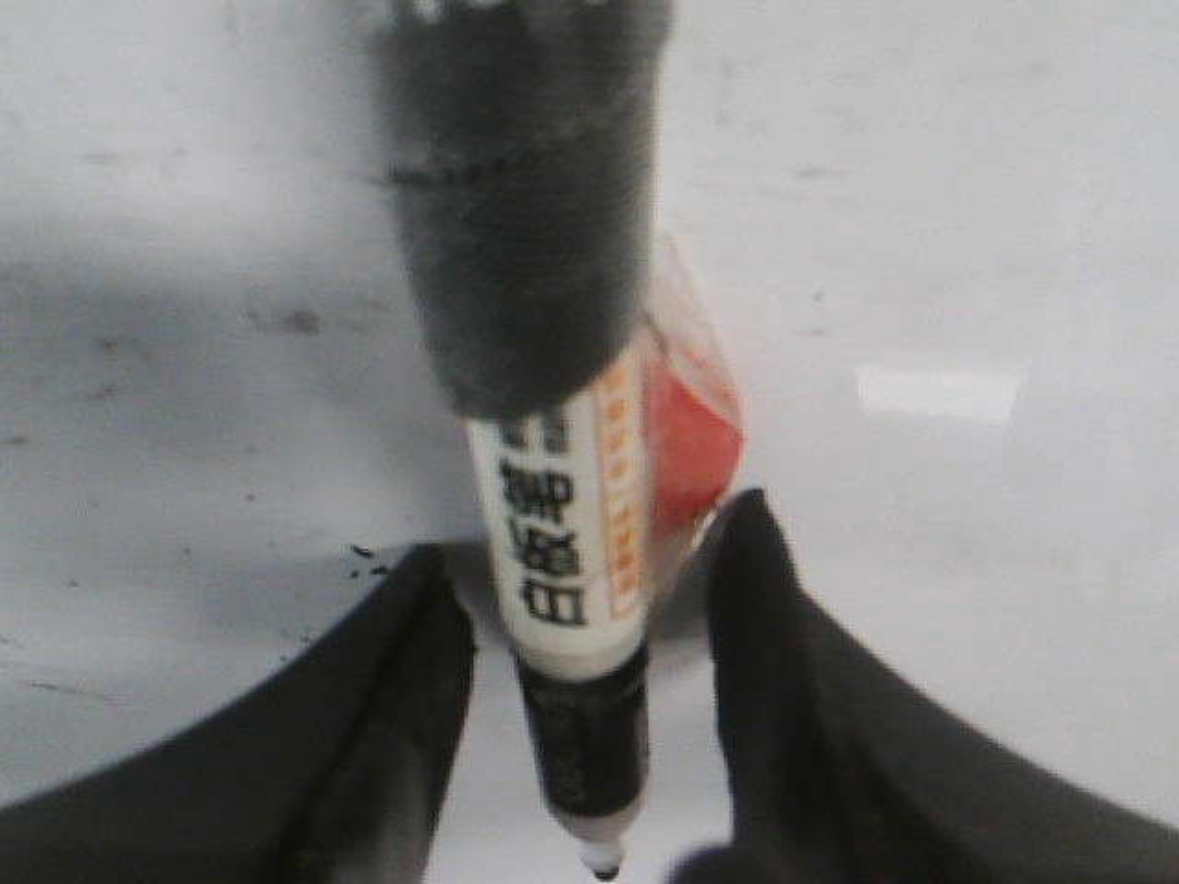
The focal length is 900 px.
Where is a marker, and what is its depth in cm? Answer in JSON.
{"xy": [562, 470], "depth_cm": 8.0}
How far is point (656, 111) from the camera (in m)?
0.084
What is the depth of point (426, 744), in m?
0.099
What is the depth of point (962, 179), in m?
0.086
